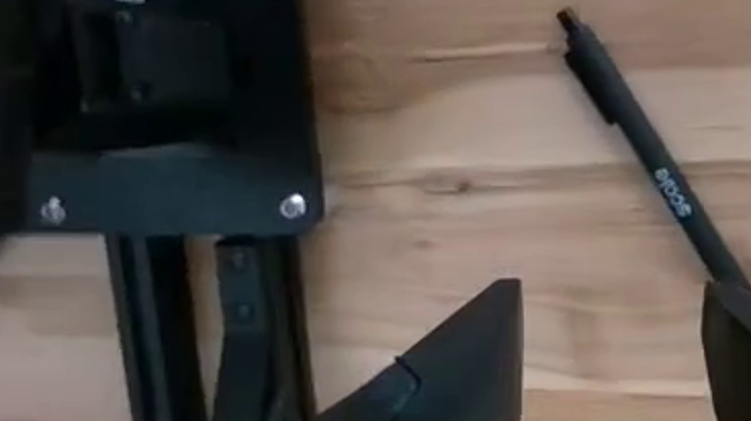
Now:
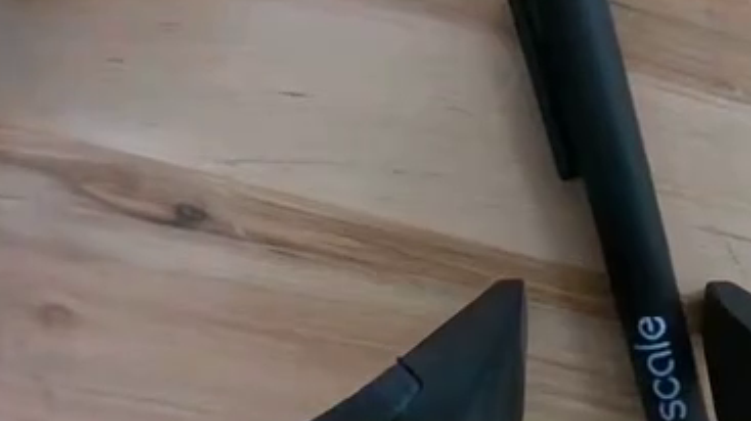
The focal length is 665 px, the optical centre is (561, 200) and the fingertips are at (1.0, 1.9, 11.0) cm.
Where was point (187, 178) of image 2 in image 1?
[459, 172]
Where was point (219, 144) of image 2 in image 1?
[470, 153]
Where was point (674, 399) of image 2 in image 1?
[682, 204]
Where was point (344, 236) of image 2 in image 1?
[531, 177]
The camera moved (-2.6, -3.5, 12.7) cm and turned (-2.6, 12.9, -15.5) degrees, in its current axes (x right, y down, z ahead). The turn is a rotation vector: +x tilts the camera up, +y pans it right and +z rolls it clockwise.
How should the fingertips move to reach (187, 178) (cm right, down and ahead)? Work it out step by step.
Same point in image 1: (459, 172)
Lens distortion: small
Corrected for the turn = (459, 172) rotated by (2.6, -12.9, 15.5) degrees = (315, 90)
Disparity in x = 315 - 187 = 128 px
Pixels from centre = 315 - 561 = -246 px
Depth = (focal length * move right - pixels from centre * move ahead) / disparity = (665 * (-2.6) - (-246) * 12.7) / 128 = (-1729 - (-3124.2)) / 128 = 1395.2 / 128 = 10.9 cm
Right of the camera = (x - centre x) * depth / focal length = (187 - 561) * 10.9 / 665 = -6.1 cm
Down from the camera = (y - centre y) * depth / focal length = (178 - 200) * 10.9 / 665 = -0.4 cm
Offset = (right, down, depth) - fingertips = (-6.1, -0.4, 10.9) - (1.0, 1.9, 11.0) = (-7.1, -2.3, -0.1) cm
Would the fingertips close on that exact spot? no
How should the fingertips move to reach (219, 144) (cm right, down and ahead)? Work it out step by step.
Same point in image 1: (470, 153)
Lens distortion: small
Corrected for the turn = (470, 153) rotated by (2.6, -12.9, 15.5) degrees = (332, 74)
Disparity in x = 332 - 219 = 113 px
Pixels from centre = 332 - 561 = -229 px
Depth = (focal length * move right - pixels from centre * move ahead) / disparity = (665 * (-2.6) - (-229) * 12.7) / 113 = (-1729 - (-2908.3)) / 113 = 1179.3 / 113 = 10.4 cm
Right of the camera = (x - centre x) * depth / focal length = (219 - 561) * 10.4 / 665 = -5.3 cm
Down from the camera = (y - centre y) * depth / focal length = (144 - 200) * 10.4 / 665 = -0.9 cm
Offset = (right, down, depth) - fingertips = (-5.3, -0.9, 10.4) - (1.0, 1.9, 11.0) = (-6.3, -2.8, -0.6) cm
Would the fingertips close on that exact spot? no
